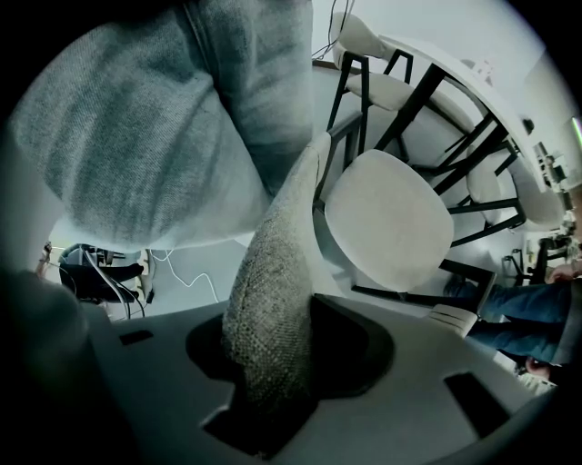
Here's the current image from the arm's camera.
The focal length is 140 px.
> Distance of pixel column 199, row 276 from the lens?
828 millimeters
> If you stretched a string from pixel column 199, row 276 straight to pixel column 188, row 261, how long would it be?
146 millimeters
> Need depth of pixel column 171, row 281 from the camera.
842 millimeters
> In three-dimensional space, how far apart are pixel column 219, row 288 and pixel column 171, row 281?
477 millimeters
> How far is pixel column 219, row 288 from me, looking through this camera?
810 millimeters
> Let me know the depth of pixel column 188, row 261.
849 millimeters
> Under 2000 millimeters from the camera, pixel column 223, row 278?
yes
